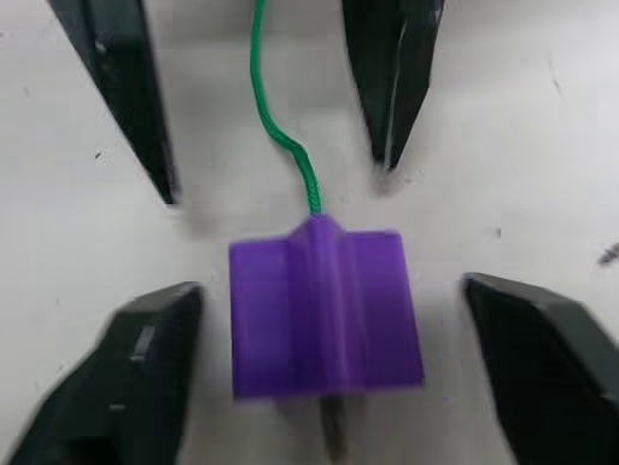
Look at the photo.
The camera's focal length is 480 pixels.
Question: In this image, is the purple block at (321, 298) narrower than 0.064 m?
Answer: Yep

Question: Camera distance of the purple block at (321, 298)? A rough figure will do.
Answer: 8 cm

